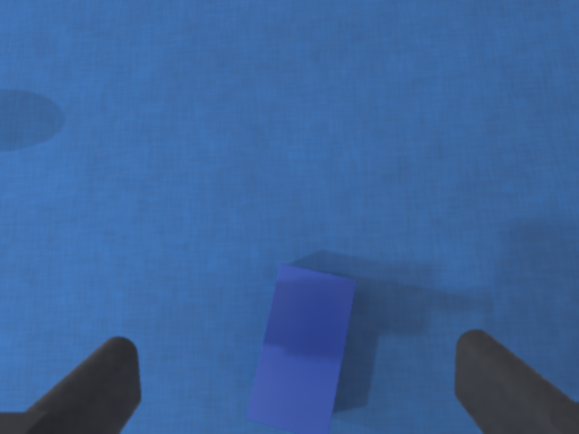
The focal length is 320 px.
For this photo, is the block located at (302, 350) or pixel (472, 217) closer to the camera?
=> The block located at (302, 350)
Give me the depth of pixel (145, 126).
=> About 0.193 m
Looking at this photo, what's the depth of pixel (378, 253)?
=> About 0.168 m
